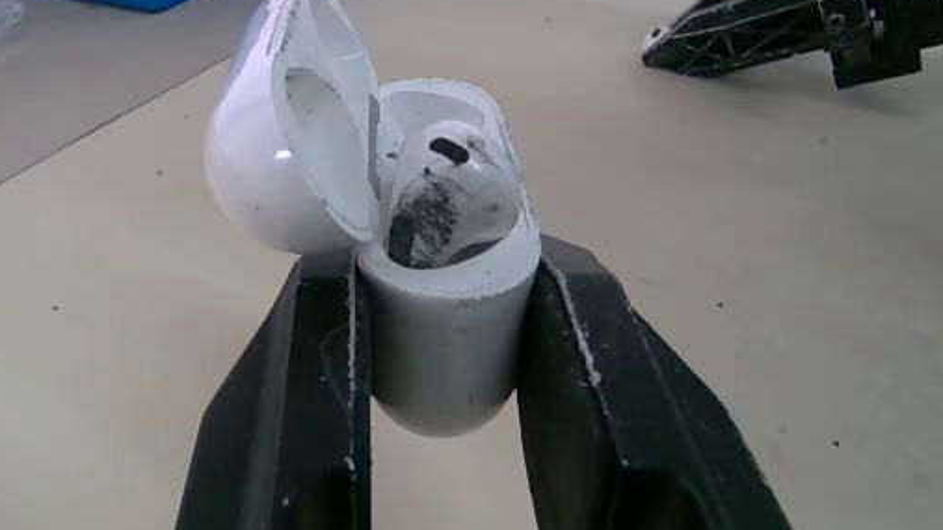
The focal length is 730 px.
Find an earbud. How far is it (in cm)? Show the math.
Pixel: (454, 205)
Edges: (453, 121), (453, 263)
Span in the image = 263 − 121 = 142 px
True span ≈ 1.6 cm
Distance = focal length × true span ÷ span in the image = 730 × 1.6 ÷ 142 = 8.2 cm
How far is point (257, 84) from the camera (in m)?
0.070
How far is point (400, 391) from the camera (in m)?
0.082
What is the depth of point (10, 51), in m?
0.356
